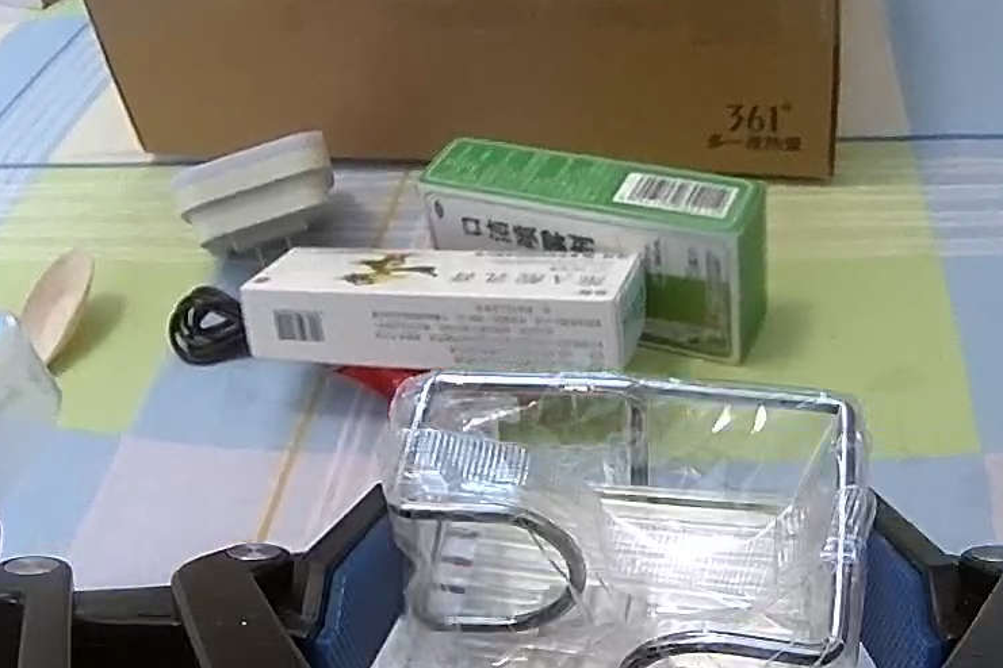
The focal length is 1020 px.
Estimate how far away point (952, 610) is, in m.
0.092
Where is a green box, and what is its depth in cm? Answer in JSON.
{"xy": [696, 227], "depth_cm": 30.9}
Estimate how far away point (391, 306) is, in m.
0.302
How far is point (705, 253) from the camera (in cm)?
31.2
